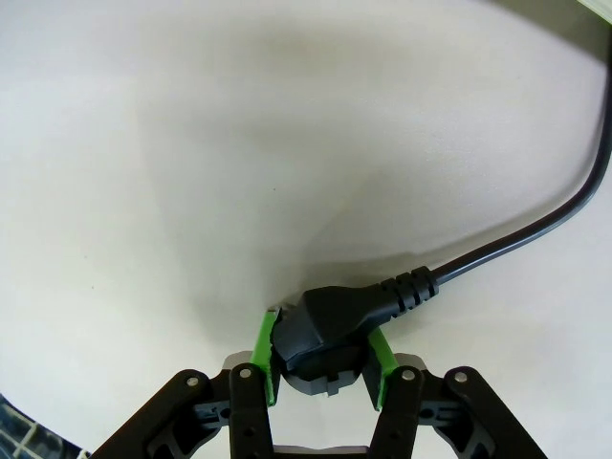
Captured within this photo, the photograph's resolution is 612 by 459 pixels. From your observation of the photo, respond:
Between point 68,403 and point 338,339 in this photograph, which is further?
point 68,403

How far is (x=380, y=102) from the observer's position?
117mm

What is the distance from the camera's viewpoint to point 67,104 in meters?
0.128

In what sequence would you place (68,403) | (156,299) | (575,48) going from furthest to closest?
1. (68,403)
2. (156,299)
3. (575,48)

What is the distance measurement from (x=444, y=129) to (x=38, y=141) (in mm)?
192

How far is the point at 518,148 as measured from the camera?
0.116m

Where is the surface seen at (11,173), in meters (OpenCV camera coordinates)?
(-0.171, -0.037, 0.146)

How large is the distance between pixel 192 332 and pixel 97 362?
0.092m

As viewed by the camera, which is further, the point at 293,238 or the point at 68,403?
the point at 68,403

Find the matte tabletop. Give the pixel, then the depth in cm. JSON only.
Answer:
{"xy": [143, 144], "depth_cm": 13.3}

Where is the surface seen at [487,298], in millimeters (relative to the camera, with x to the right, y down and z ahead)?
(83, 28, 142)

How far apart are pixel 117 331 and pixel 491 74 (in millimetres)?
225

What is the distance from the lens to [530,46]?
100mm

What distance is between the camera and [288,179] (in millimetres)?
132

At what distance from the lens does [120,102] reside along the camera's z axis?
0.126 metres

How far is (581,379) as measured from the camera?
0.157m

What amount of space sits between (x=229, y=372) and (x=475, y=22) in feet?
0.491

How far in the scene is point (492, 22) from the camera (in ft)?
0.324
